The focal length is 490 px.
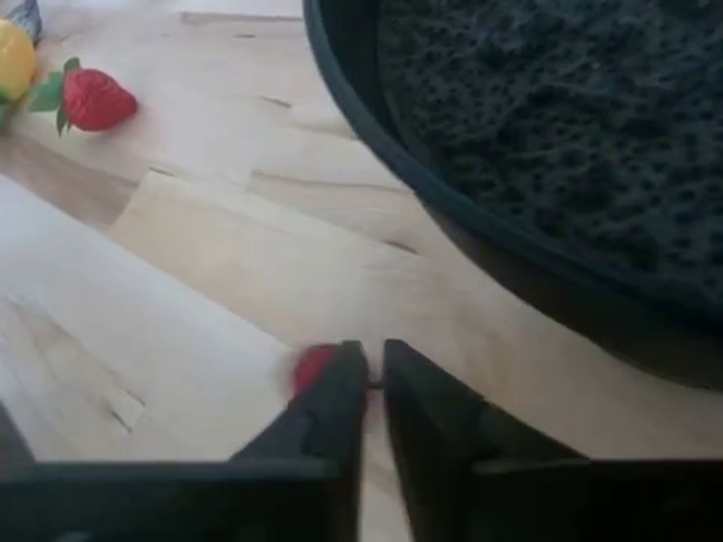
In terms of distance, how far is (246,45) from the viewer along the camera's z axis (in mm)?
231

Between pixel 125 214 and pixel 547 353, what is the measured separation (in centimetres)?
18.6

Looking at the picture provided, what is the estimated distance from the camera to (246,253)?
17.9 centimetres

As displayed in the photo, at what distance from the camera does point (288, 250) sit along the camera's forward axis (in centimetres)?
17.2

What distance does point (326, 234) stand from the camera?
0.17m

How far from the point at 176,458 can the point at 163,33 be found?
0.23m

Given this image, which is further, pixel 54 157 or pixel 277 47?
pixel 54 157

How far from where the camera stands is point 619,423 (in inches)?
4.53

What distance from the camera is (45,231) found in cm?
23.9

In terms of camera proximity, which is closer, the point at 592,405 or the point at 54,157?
the point at 592,405

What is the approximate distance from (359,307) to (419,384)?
0.07 meters

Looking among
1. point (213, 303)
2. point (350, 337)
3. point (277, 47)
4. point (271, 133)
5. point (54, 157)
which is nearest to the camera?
point (350, 337)

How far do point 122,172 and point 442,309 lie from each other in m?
0.18

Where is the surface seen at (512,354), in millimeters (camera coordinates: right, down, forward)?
(39, 22, 130)

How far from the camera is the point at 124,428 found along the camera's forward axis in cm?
17.0

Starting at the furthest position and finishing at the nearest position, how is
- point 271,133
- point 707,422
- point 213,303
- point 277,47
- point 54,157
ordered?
point 54,157 → point 277,47 → point 271,133 → point 213,303 → point 707,422

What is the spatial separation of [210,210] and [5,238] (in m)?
0.14

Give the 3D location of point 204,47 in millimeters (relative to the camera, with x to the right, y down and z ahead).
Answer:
(-81, -115, 246)

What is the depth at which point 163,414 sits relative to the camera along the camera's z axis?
16.5 cm

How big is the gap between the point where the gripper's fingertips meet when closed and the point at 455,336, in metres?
0.04

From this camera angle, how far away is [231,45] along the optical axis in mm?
236

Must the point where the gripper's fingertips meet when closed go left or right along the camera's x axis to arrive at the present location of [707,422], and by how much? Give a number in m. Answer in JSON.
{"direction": "right", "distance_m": 0.071}

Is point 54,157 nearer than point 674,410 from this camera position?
No

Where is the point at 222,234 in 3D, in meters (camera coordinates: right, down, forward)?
(-0.055, -0.014, 0.188)

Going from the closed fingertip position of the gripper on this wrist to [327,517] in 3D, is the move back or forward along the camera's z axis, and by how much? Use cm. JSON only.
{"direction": "back", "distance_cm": 7.4}

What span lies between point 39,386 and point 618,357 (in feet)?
0.70

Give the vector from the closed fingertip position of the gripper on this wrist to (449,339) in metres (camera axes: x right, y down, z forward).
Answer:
(0.022, 0.000, 0.028)
